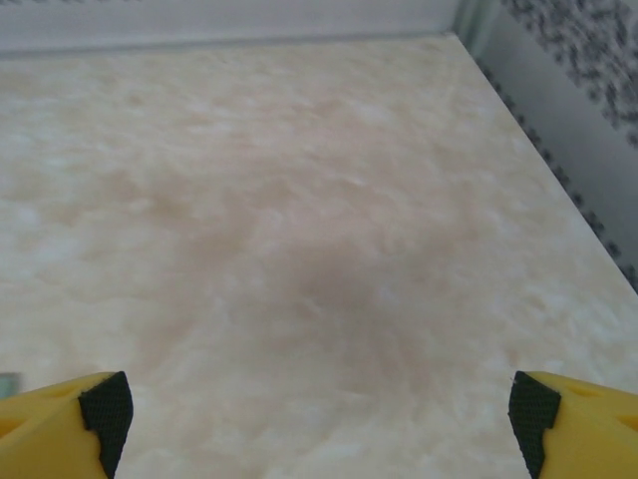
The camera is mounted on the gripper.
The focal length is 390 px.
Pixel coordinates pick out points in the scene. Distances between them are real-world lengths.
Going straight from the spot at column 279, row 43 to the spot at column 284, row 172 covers 206 mm.
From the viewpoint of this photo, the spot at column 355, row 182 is 333 mm away.
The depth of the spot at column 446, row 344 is 257 mm.
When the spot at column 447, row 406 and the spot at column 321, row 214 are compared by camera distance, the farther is the spot at column 321, row 214.
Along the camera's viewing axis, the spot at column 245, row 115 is 372 mm out.
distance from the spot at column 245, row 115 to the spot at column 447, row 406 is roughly 298 mm
